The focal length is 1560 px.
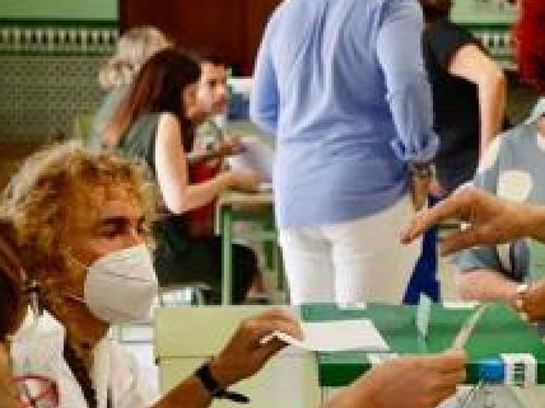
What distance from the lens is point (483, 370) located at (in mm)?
1956

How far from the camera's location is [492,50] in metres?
10.5

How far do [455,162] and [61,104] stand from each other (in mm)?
5621

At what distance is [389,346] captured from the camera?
6.78 feet

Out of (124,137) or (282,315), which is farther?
(124,137)

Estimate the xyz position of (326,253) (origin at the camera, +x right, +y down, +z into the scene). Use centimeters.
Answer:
(17, 15, 477)

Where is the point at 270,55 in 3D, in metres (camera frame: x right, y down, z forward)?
(0.00, -0.45, 4.84)

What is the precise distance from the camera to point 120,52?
23.9 ft

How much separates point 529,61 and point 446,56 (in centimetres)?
214

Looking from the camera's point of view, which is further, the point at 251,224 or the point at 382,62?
the point at 251,224

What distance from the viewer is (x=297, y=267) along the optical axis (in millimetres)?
4811

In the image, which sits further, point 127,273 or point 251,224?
point 251,224

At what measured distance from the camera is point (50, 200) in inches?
97.1

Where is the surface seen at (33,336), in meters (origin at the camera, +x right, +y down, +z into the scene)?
(-0.33, 0.19, 2.20)

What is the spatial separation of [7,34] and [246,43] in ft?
5.15

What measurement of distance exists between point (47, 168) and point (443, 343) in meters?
0.74

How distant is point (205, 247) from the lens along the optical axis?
20.7 ft

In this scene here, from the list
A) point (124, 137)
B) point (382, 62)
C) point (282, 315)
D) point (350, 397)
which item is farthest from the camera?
point (124, 137)

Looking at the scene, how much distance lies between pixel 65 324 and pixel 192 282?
12.9 feet

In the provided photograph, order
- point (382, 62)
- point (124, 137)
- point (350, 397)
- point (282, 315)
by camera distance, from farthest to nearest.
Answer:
point (124, 137) > point (382, 62) > point (282, 315) > point (350, 397)

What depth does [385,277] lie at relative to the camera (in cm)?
460

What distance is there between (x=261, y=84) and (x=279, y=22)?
27cm

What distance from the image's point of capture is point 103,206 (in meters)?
2.48
